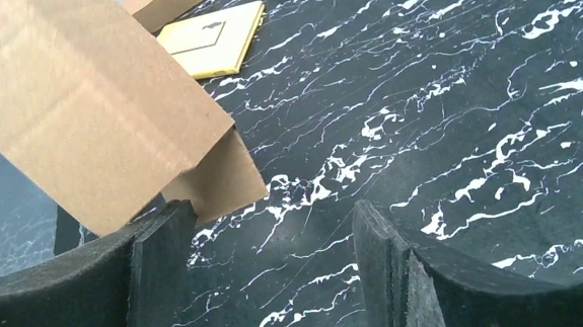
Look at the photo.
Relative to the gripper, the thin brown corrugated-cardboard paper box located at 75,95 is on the left.
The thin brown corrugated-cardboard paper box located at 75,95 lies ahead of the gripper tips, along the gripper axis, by 0.6 cm.
